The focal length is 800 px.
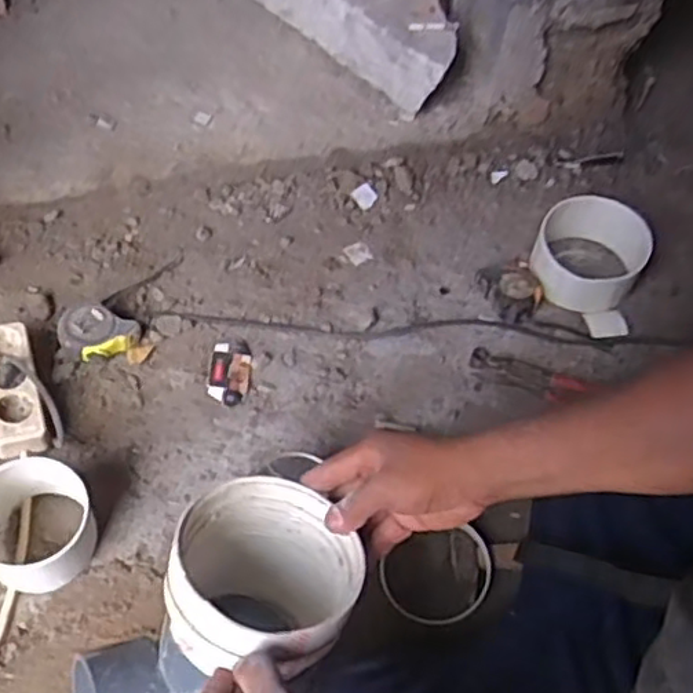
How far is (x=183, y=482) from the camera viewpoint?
0.909m

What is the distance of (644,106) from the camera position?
1286 millimetres

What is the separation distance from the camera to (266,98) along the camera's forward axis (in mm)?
1177

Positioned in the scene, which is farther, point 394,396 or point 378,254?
point 378,254

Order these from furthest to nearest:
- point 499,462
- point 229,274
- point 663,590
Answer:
point 229,274, point 663,590, point 499,462

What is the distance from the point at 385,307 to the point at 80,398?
0.406m

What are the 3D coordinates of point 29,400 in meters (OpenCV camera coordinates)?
(-0.361, 0.061, 0.909)

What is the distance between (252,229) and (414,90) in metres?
0.296

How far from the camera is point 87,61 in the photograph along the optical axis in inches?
47.82

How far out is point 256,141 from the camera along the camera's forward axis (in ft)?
3.745

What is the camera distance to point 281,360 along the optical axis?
100.4 centimetres

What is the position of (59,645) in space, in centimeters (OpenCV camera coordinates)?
(-29.2, 30.5, 80.9)

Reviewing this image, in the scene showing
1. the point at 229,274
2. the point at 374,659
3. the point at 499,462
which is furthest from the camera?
the point at 229,274

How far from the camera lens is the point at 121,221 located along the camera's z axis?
1122 millimetres

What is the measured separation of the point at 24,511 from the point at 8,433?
0.287ft

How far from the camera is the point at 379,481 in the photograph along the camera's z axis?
22.09 inches

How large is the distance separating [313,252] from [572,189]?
1.353 feet

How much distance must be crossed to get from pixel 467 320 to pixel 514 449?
55.3cm

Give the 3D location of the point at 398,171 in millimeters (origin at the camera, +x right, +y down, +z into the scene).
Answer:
(78, -261, 1191)

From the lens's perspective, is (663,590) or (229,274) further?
(229,274)

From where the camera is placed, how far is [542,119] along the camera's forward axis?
1226mm

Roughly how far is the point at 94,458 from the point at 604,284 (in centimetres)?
66.7

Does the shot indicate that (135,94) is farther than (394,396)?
Yes
